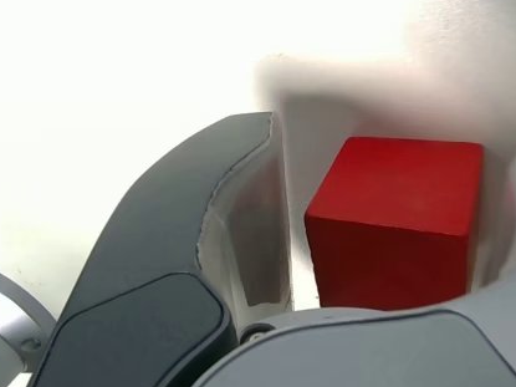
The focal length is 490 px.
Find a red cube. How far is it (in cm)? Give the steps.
Position in the image: (392, 212)
Endpoints: (305, 218), (471, 229)
Apparent size = √((471 - 305)² + (229 - 218)²) = 166 px
Actual size ≈ 3.9 cm
Depth = focal length × actual size / apparent size = 490 × 3.9 / 166 = 11.5 cm
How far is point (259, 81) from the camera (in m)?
0.157
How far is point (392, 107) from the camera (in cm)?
14.3
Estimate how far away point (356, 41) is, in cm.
13.6
